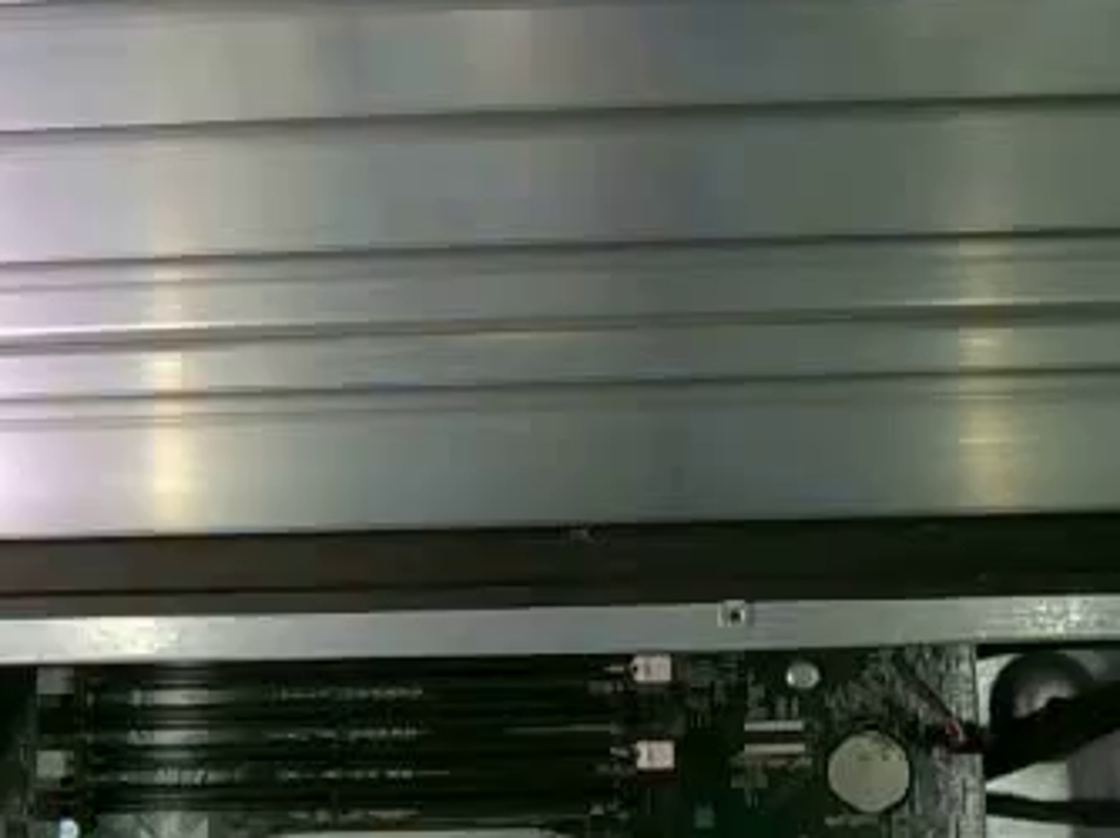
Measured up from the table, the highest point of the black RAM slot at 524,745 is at 4.3 cm.
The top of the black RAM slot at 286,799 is 4.3 cm above the table.
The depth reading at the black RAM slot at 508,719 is 33.7 cm.
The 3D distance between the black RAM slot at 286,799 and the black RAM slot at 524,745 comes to 6.2 cm.
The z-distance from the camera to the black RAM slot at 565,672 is 33.7 cm.
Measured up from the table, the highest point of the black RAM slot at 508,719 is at 4.3 cm.
